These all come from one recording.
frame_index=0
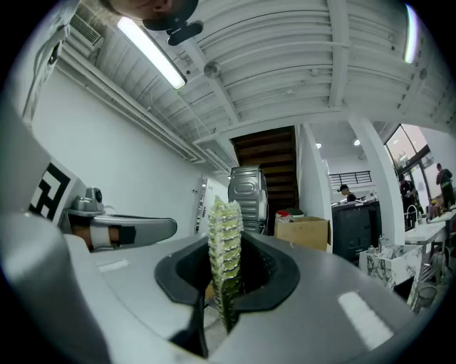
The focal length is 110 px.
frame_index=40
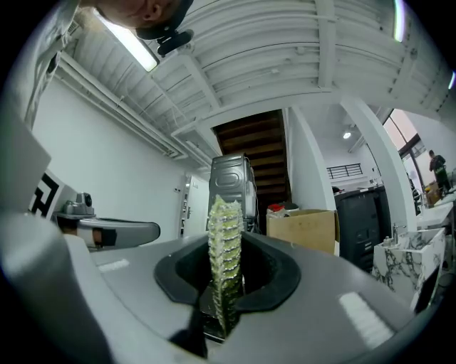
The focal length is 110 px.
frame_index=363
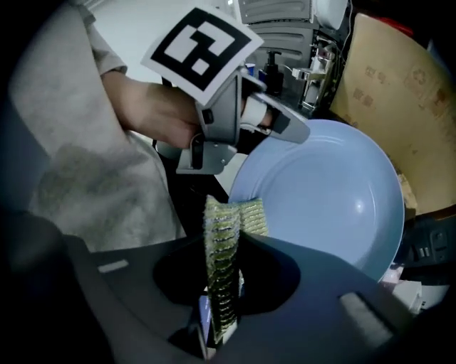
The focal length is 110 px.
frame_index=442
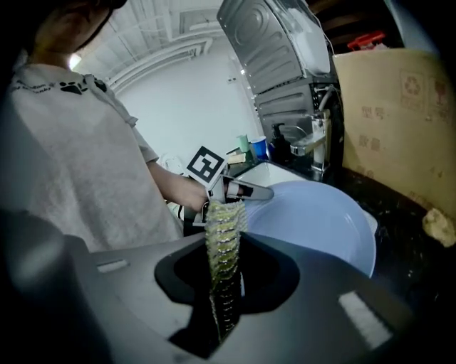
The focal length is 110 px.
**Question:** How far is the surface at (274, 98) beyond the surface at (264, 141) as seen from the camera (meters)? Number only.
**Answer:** 0.13

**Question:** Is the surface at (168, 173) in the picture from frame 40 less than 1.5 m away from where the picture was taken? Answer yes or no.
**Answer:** No.

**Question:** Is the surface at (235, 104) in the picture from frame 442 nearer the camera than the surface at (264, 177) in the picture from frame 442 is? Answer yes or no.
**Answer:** No.

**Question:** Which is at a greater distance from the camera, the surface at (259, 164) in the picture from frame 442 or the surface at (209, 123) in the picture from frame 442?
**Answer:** surface at (209, 123) in the picture from frame 442

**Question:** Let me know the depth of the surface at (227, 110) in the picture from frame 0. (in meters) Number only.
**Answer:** 1.57

